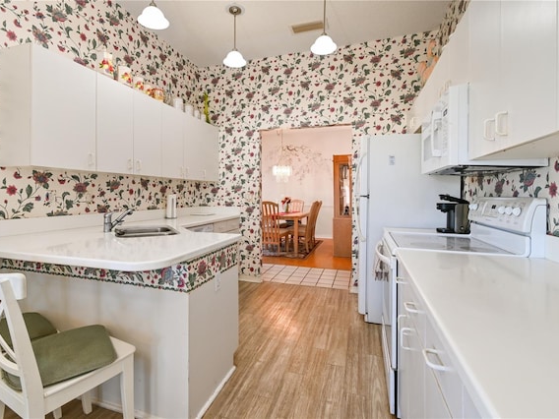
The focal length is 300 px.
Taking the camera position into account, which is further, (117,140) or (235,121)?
(235,121)

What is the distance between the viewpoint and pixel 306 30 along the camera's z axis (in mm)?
3199

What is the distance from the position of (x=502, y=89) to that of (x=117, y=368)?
1.88 meters

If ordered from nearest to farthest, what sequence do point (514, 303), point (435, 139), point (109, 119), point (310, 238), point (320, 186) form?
1. point (514, 303)
2. point (435, 139)
3. point (109, 119)
4. point (310, 238)
5. point (320, 186)

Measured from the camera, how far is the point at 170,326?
1.40 m

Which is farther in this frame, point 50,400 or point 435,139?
point 435,139

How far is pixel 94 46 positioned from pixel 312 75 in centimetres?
234

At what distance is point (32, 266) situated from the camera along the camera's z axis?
63.7 inches

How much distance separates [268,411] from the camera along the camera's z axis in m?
1.58

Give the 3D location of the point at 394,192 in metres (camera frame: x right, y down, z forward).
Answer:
(1.02, -0.15, 2.67)

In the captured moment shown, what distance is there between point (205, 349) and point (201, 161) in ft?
8.14

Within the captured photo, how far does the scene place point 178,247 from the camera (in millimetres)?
1421

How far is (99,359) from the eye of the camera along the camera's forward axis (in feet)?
3.81

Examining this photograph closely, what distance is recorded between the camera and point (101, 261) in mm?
1148

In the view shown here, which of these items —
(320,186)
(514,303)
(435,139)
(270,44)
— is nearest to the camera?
(514,303)

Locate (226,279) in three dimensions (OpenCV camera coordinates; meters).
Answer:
(-0.32, 0.42, 1.77)

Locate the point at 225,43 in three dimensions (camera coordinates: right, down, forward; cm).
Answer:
(-63, -195, 346)

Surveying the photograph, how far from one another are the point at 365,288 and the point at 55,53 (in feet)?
9.79

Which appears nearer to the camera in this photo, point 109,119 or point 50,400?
point 50,400

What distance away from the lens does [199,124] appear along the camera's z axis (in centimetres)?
351

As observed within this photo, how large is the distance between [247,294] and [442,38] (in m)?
3.41

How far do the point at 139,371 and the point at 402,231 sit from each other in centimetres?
194

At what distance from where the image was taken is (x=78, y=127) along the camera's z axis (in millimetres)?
1994
